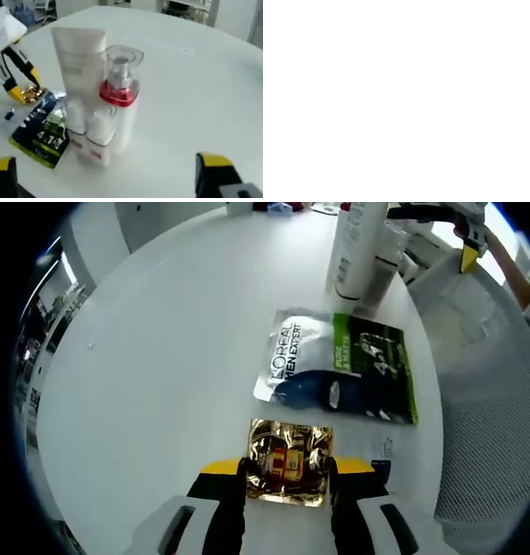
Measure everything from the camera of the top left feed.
Comparing the upright bottles located at (x=95, y=103) and the spot at (x=39, y=13), the more distant object is the spot at (x=39, y=13).
Between the spot at (x=2, y=94) and the spot at (x=218, y=41), the lens is nearest to the spot at (x=2, y=94).
The spot at (x=195, y=196) lies at roughly 19.6 cm from the camera.
Depth-wise, of the spot at (x=86, y=62) and the spot at (x=69, y=21), the nearer is the spot at (x=86, y=62).
In the real scene, the spot at (x=39, y=13) and the upright bottles located at (x=95, y=103) are separated by 372.1 cm, point to point.
The distance between the camera and the spot at (x=59, y=173) comes out to 20.1 cm.
